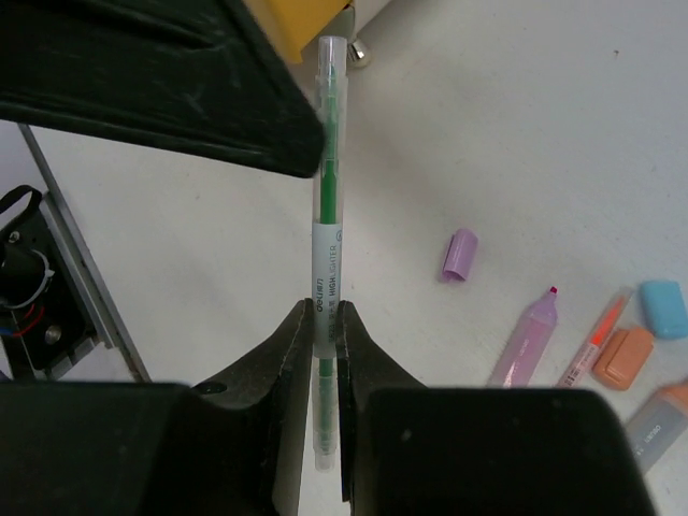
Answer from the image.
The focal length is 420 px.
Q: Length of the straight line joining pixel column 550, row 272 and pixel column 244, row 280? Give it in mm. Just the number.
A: 270
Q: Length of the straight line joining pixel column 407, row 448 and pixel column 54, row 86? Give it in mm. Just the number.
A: 95
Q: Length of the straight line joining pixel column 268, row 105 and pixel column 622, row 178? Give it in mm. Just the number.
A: 357
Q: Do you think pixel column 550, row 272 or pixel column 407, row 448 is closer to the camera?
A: pixel column 407, row 448
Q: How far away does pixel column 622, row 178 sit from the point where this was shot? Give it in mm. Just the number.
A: 347
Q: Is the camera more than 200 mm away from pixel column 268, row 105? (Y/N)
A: N.
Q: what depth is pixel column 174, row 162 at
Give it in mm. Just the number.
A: 478
